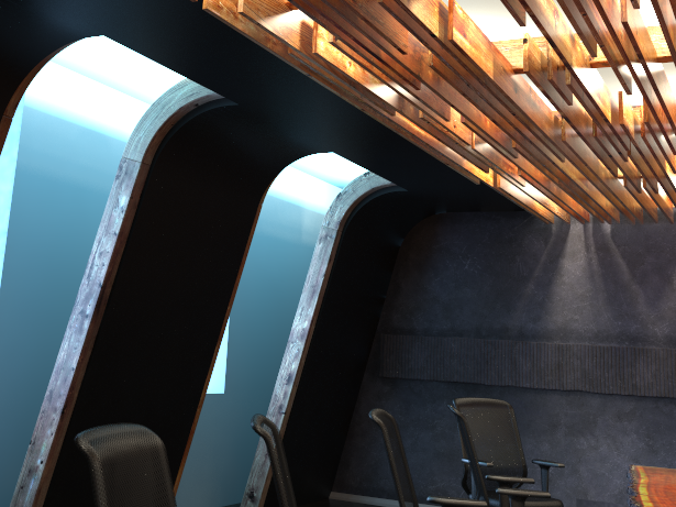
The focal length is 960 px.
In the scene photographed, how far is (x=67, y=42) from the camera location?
16.4 ft

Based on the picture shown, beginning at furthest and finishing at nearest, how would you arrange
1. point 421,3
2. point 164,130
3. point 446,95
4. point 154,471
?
point 164,130, point 446,95, point 421,3, point 154,471

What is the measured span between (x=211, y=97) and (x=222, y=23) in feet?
5.43

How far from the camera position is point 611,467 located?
32.3 feet

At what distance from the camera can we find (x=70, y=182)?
24.7ft

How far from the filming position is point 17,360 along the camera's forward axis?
23.2ft

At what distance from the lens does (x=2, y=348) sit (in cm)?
692

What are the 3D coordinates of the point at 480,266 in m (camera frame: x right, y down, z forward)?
(1.50, 0.12, 10.53)

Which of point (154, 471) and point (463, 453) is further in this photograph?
point (463, 453)

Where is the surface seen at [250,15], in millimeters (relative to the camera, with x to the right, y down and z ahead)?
(-389, -1054, 4204)

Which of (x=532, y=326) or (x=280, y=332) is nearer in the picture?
(x=532, y=326)

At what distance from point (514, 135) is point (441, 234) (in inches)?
173

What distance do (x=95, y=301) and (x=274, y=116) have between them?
5.66 ft

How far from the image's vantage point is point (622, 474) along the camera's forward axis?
32.1ft

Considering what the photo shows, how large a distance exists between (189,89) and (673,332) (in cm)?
567

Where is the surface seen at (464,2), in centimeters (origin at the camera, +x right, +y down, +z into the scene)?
(77, -150, 571)

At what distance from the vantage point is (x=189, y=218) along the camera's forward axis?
23.2 ft

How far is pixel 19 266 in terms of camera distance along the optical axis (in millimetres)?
7038

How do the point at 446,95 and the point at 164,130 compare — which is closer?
the point at 446,95

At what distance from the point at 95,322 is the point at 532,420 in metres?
5.24

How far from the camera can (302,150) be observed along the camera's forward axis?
760 cm

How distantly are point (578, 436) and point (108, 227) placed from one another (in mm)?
5549

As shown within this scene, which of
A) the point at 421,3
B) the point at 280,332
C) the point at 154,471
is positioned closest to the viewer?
the point at 154,471
